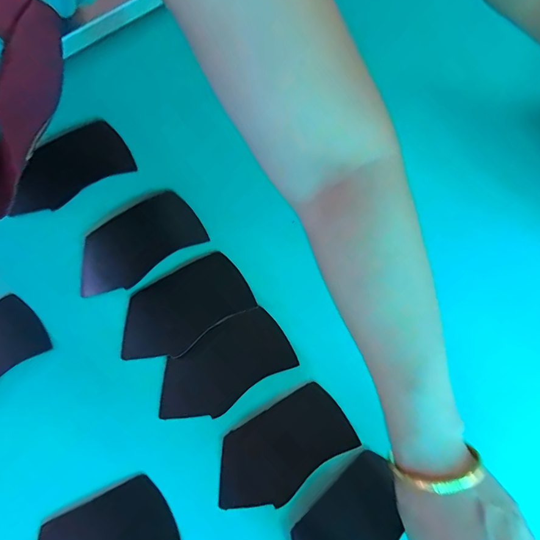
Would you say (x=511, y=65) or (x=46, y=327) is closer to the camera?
(x=46, y=327)

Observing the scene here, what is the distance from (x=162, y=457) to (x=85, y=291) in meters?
0.173

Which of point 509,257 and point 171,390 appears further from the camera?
point 509,257

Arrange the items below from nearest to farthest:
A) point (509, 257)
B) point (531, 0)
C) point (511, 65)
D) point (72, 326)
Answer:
point (531, 0) < point (72, 326) < point (511, 65) < point (509, 257)

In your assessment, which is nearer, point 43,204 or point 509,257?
point 43,204

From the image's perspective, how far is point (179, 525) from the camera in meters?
0.336

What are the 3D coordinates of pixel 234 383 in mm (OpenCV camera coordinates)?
(-33, 105, 367)

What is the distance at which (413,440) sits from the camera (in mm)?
268

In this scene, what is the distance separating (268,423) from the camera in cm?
36.0

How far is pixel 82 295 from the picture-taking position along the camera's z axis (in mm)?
397

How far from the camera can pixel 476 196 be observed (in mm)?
613

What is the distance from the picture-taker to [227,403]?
14.21 inches

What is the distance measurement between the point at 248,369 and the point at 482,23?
0.476m

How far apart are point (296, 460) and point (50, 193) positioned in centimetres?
35.4

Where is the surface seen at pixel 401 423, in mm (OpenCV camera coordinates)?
(91, 107, 273)

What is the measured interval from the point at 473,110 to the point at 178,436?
1.785ft

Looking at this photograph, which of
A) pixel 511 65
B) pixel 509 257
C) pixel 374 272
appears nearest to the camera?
pixel 374 272

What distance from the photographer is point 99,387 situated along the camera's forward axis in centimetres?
37.3

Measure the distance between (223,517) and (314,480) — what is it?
0.087 metres

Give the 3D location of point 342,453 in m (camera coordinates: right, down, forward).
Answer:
(0.063, 0.162, 0.345)

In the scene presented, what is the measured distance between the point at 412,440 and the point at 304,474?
0.376 ft

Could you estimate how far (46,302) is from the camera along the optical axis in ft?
1.295

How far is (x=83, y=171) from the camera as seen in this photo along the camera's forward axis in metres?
0.437
